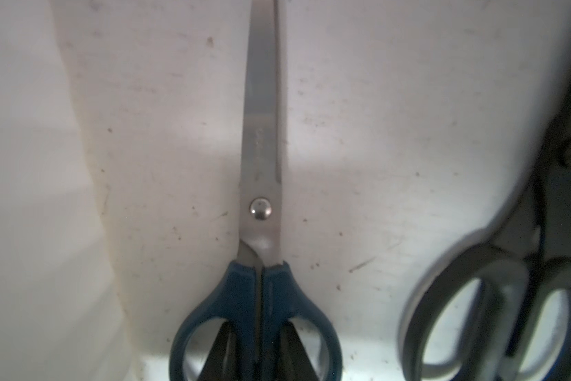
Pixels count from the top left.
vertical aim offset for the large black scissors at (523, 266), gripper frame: 3.2 cm up
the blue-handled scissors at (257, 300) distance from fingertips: 2.1 cm
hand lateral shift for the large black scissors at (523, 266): 9.6 cm right
